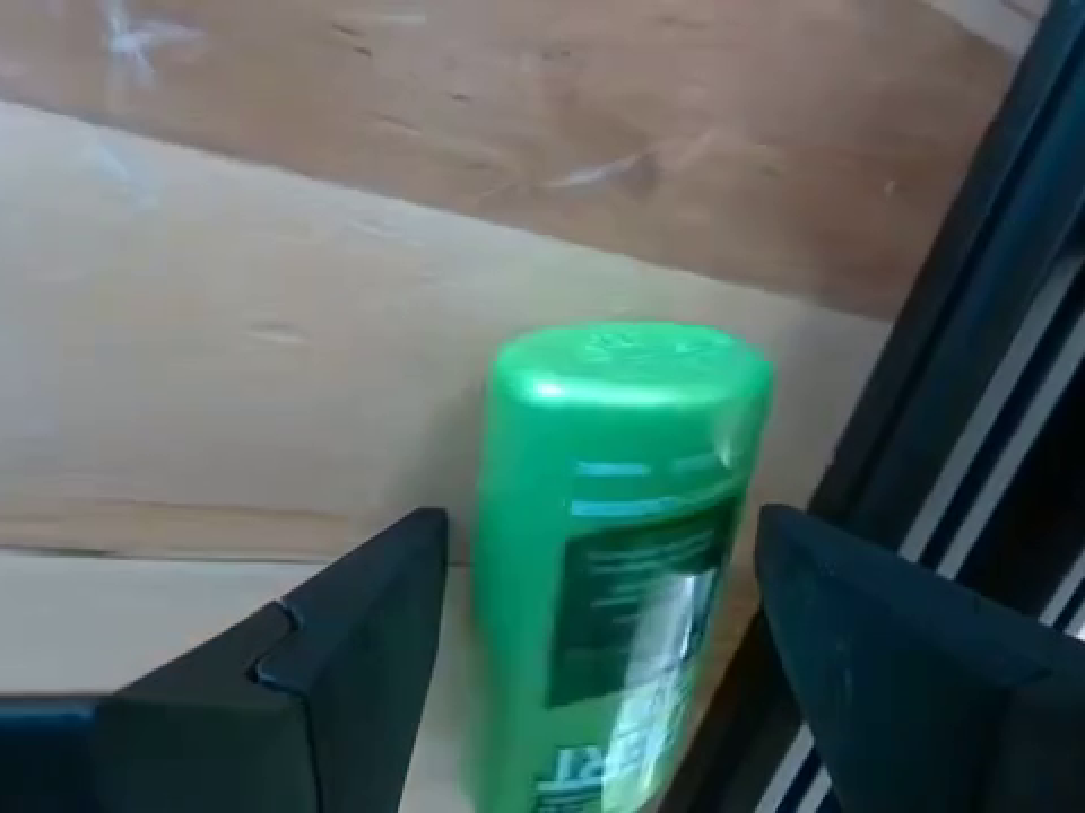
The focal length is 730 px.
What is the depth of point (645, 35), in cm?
8.8
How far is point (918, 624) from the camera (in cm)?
6.8
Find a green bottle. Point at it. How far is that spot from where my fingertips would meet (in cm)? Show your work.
Where the fingertips would meet: pixel (613, 531), depth ≈ 10.9 cm
Green bottle: pixel (627, 407), depth ≈ 8.8 cm
Forward = object depth − fingertip depth = 8.8 − 10.9 = -2.1 cm
Right of the fingertips ≈ 0.0 cm
Down from the fingertips ≈ -1.8 cm
Distance = √(forward² + right² + down²) = √((-2.1)² + 0.0² + (-1.8)²) = 2.8 cm
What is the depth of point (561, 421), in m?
0.088
